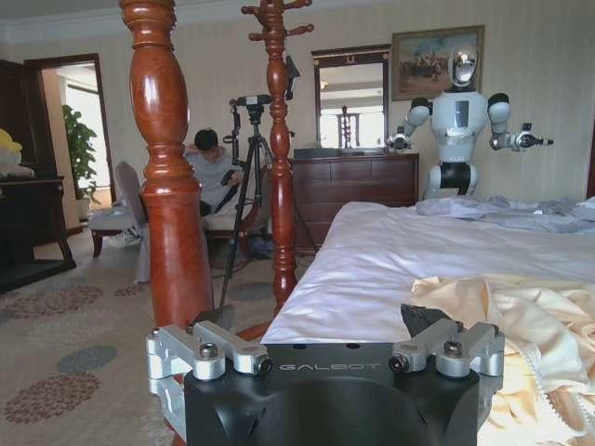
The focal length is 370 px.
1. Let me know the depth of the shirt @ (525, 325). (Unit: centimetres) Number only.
37.9
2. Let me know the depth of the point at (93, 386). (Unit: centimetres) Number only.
144.9
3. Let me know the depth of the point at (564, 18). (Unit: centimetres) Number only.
315.3
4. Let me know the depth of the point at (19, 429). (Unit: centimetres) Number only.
122.4
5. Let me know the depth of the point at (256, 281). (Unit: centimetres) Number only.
271.1
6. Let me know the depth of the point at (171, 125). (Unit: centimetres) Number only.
52.6
